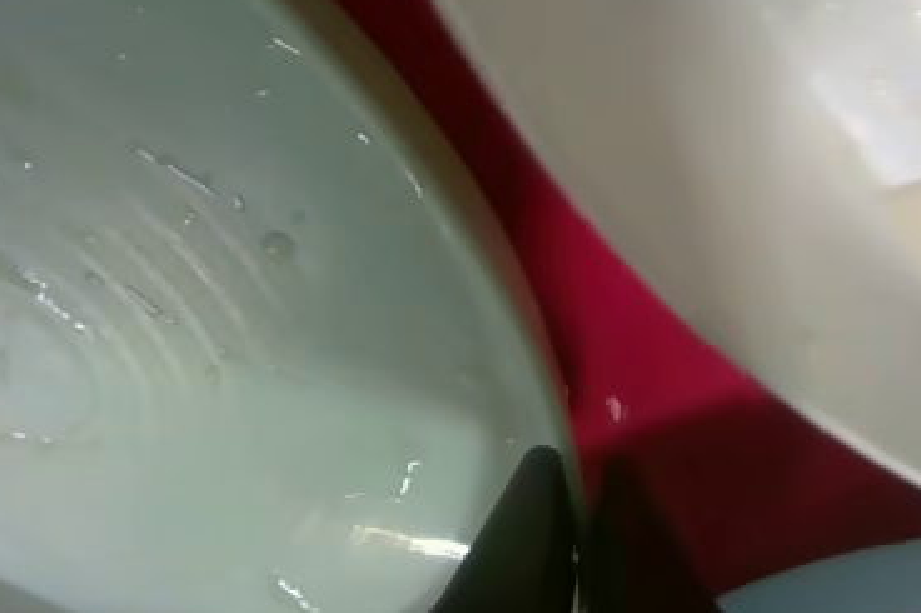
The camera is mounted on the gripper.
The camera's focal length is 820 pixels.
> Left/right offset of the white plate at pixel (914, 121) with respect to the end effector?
right 3.0 cm
